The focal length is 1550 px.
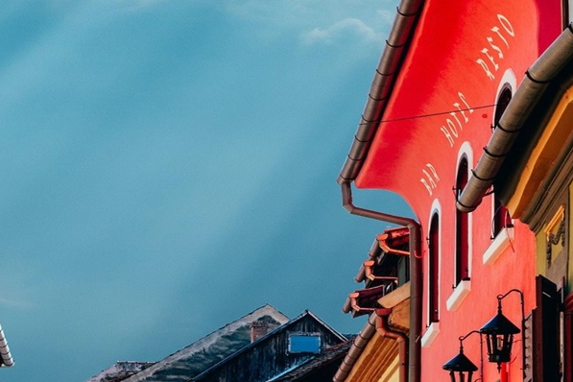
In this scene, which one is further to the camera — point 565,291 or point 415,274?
point 415,274

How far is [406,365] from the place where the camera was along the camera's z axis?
18.6 metres

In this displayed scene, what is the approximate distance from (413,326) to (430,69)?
13.5 feet

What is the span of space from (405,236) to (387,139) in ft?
7.14

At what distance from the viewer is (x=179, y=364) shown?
5477 centimetres

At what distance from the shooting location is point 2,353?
90.0 ft

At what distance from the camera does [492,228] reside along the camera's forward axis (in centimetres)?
1400

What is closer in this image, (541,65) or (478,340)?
(541,65)

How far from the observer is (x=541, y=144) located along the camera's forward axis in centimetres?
987

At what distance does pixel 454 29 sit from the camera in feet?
47.1

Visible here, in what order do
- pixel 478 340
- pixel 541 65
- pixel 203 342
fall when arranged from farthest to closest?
1. pixel 203 342
2. pixel 478 340
3. pixel 541 65

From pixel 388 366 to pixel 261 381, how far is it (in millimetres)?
26569

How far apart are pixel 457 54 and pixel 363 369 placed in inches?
309

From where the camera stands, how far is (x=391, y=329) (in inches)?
741

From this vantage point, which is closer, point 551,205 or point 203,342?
point 551,205

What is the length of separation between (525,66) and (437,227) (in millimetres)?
5318

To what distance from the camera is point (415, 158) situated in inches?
712

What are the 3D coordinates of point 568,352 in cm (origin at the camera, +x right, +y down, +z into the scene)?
(171, 98, 949)

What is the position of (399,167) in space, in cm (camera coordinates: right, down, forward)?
(135, -28, 1875)

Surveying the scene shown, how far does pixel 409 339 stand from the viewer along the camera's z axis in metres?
18.6

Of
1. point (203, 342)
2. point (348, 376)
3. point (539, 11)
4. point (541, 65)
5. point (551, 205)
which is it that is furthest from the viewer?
point (203, 342)

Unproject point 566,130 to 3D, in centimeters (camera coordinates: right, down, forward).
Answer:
(169, -37, 953)

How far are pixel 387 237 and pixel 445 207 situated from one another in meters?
2.36
